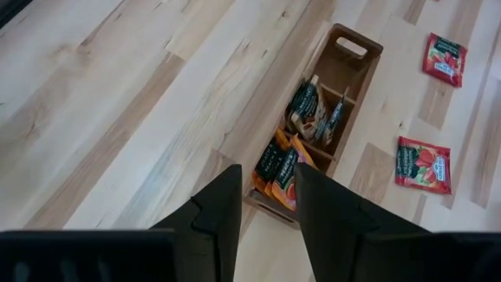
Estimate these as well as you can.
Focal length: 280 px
Suppose a robot drags the red sachet located at 422,173 a little to the right. Relative to the image, is that away from the centre or toward the centre?
away from the centre
To measure how far the red sachet located at 422,173 is from the gripper, holding the tape's zero end at the gripper, which way would the tape run as seen from the camera, right or left?
right
